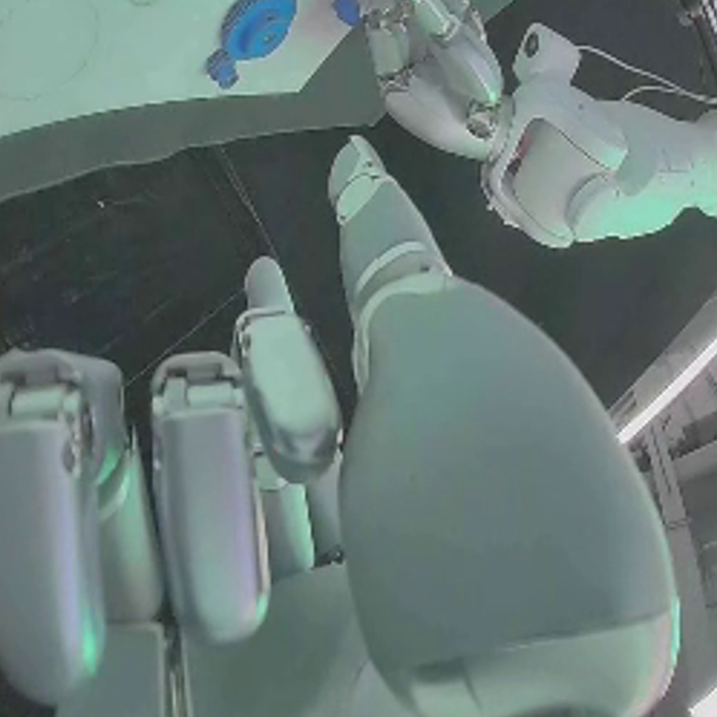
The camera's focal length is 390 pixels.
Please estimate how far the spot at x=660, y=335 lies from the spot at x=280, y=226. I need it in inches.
50.3in
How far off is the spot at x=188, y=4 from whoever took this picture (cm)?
19.0cm
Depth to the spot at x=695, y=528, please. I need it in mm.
1883mm
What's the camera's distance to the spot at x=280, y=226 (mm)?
955mm
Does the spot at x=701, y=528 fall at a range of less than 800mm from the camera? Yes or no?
no
